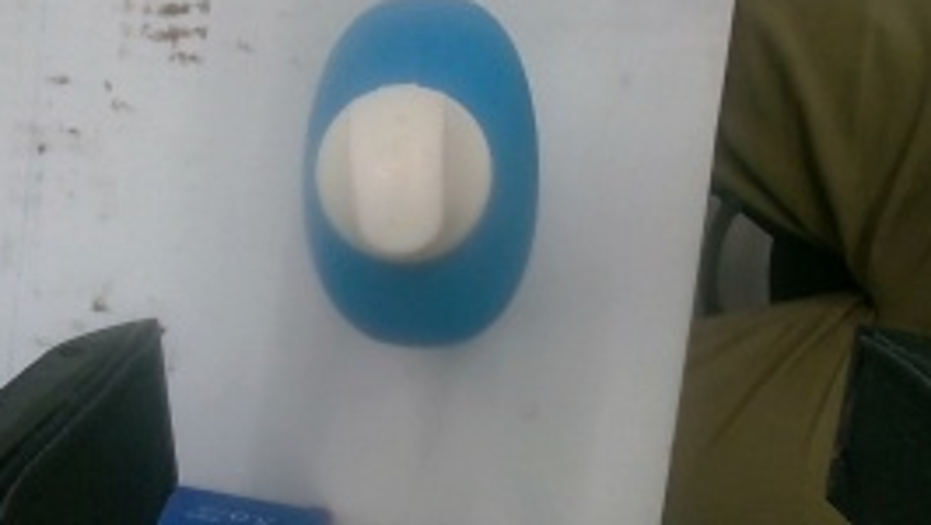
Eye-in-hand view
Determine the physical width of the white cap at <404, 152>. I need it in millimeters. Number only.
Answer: 31
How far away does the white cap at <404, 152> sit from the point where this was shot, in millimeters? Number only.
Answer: 132
